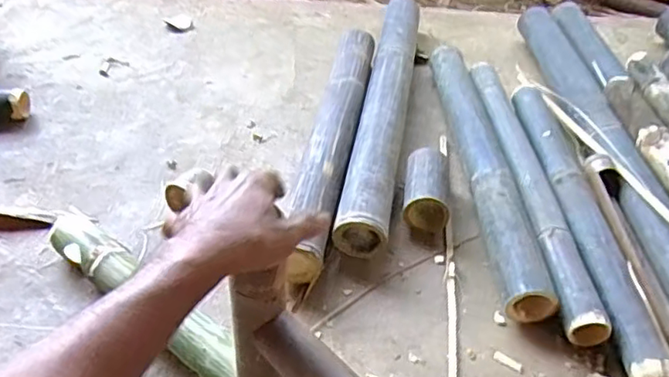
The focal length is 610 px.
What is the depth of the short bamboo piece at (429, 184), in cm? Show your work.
Edge pixels: (427, 147), (425, 231)
Actual size ≈ 14.3 cm
Apparent size = √((427 - 425)² + (231 - 147)²) = 84 px
Depth = focal length × actual size / apparent size = 610 × 14.3 / 84 = 103.8 cm
